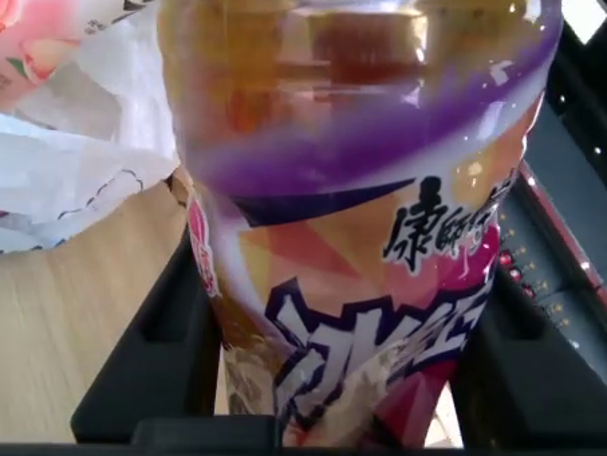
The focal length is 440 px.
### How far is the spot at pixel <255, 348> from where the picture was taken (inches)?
Roughly 3.2in.

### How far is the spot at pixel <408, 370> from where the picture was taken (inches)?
Roughly 3.2in.

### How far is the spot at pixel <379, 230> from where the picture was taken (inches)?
Roughly 2.5in.

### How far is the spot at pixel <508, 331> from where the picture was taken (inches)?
Roughly 3.3in.

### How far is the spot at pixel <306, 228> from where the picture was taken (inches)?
Roughly 2.5in.

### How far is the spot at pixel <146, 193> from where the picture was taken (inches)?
Roughly 18.4in.

